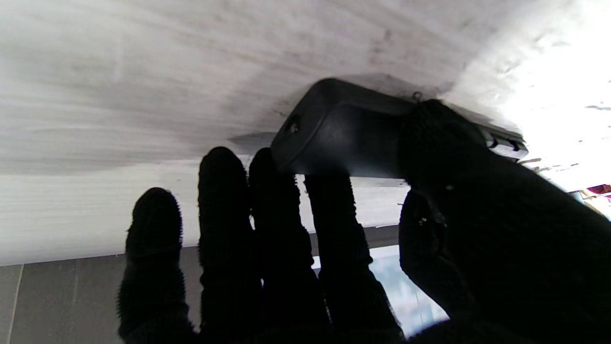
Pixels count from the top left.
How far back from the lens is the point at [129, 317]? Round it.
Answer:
8 centimeters.
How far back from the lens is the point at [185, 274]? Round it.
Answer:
46 centimeters.
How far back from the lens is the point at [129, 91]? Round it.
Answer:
6 centimeters.
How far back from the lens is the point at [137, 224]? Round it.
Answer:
10 centimeters.
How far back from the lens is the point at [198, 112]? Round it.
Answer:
8 centimeters.
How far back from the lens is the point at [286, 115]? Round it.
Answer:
9 centimeters.
